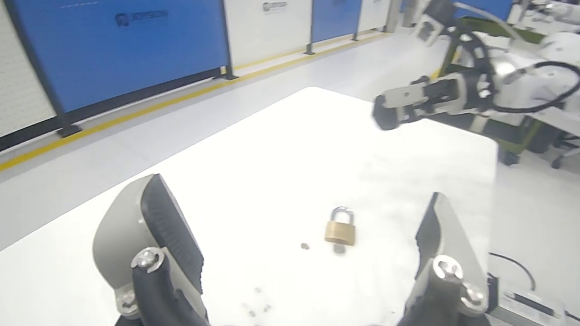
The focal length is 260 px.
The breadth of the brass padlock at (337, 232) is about 4.3 cm.
